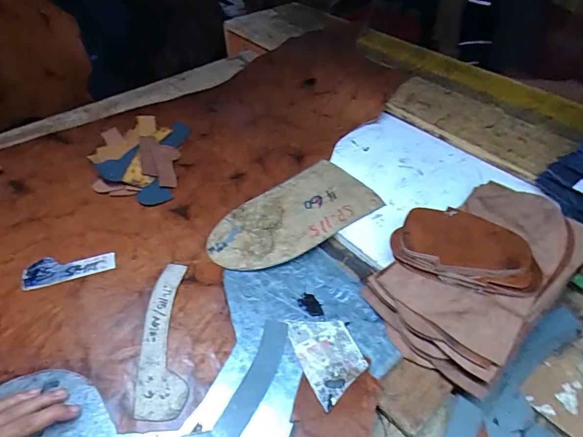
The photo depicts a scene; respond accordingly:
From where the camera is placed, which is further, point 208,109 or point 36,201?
point 208,109

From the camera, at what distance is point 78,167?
2.302 ft

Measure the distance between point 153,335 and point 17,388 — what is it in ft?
0.50

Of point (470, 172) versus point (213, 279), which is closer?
point (213, 279)

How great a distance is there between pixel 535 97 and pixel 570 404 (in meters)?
0.58

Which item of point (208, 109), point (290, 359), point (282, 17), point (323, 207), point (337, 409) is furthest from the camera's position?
point (282, 17)

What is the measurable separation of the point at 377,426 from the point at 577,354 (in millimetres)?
282

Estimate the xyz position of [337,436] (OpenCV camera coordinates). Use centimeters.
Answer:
(4.8, 22.9, 40.1)

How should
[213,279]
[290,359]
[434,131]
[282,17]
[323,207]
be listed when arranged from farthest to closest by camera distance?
[282,17], [434,131], [323,207], [213,279], [290,359]

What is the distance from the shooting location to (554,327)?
509 millimetres

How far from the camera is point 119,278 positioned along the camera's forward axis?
543 mm

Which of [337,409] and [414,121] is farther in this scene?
[414,121]

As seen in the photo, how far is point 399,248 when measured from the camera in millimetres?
500

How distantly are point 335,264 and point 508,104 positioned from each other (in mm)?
516

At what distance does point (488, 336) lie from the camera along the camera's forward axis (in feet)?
1.42

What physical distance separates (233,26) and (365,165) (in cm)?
65.2

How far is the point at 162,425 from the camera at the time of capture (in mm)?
408

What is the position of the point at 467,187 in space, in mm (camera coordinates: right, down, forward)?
(297, -52, 642)

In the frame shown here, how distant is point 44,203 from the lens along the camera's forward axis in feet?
2.14

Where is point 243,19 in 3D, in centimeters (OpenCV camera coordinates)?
(-14.7, -60.7, 116.1)

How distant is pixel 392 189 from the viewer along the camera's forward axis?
651mm

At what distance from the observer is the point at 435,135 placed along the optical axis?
2.384ft

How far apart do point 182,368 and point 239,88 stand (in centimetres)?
69.7
